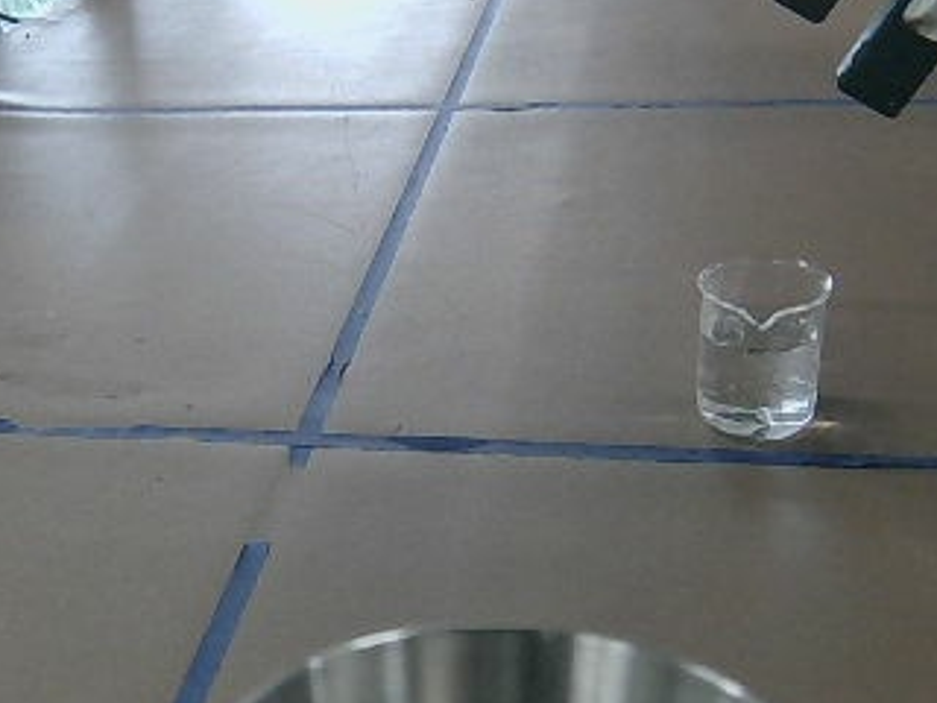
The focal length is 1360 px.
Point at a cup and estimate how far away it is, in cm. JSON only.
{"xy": [762, 306], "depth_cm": 53.3}
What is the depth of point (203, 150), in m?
0.857
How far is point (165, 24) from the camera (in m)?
1.111
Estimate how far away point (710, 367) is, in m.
0.539
